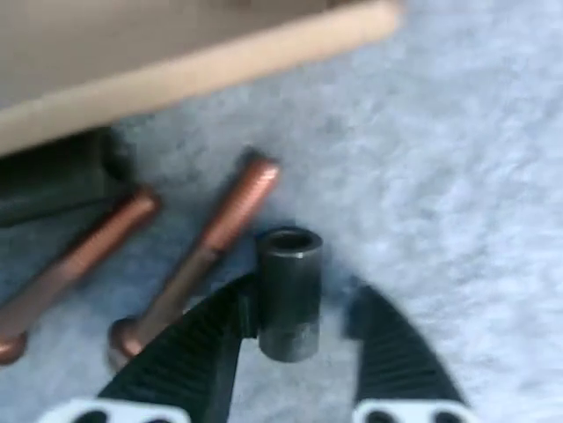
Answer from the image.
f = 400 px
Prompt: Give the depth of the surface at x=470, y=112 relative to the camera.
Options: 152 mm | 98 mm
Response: 98 mm

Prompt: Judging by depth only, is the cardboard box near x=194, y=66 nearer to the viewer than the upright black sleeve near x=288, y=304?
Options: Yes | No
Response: Yes

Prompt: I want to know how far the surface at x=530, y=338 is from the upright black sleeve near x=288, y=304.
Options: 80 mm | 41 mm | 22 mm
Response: 80 mm

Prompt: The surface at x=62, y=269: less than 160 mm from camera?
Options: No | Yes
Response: Yes

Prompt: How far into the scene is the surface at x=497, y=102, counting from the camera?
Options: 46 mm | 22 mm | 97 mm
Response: 97 mm

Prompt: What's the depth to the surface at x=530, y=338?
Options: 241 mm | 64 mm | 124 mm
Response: 124 mm

